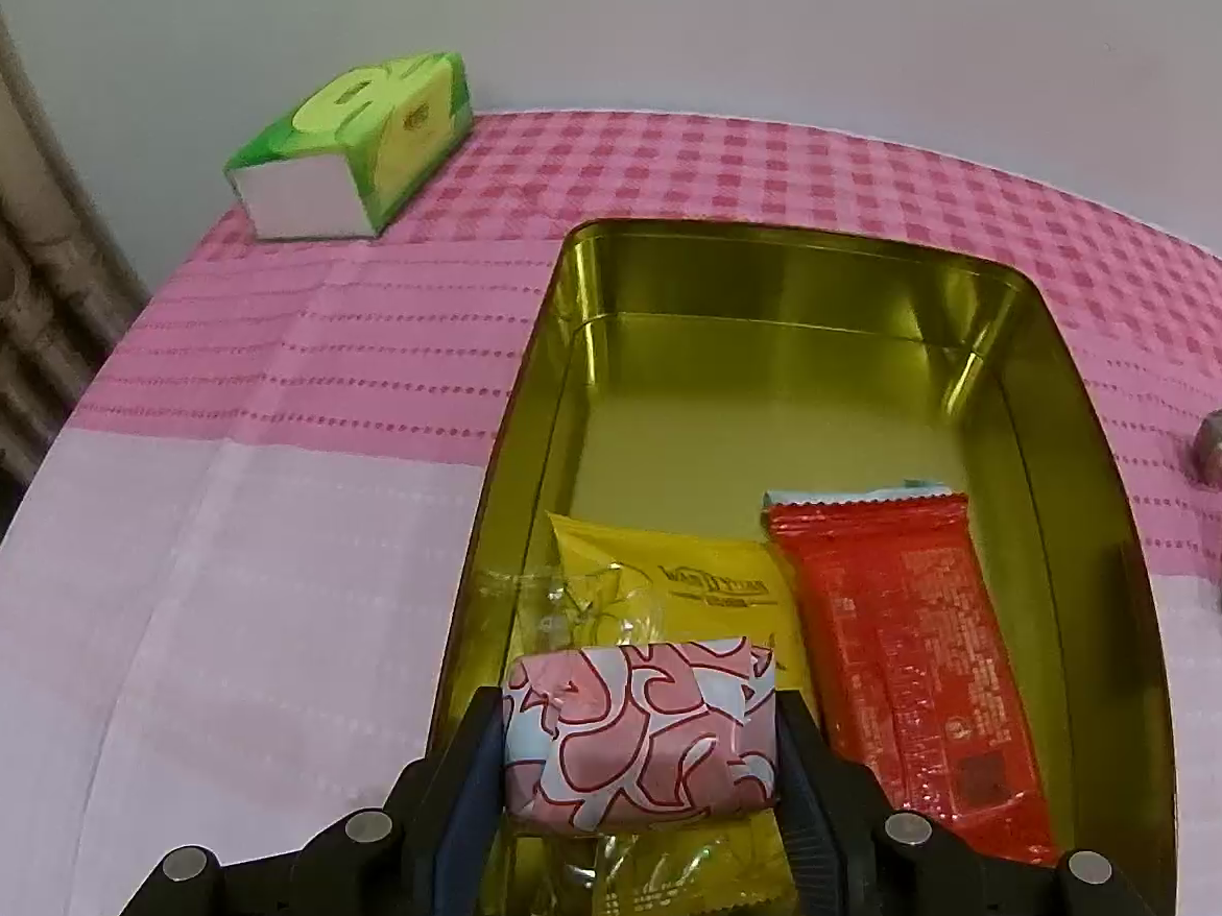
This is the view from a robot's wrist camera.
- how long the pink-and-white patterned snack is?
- ~0.046 m
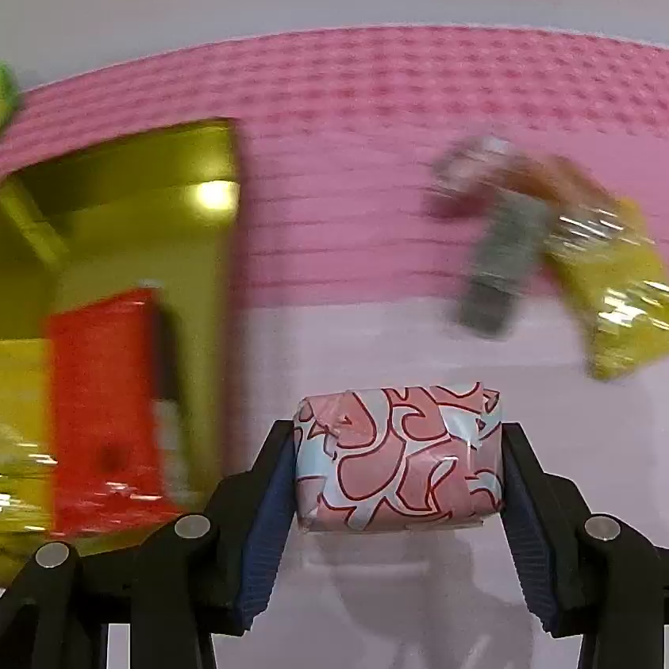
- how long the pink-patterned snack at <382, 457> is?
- ~0.045 m
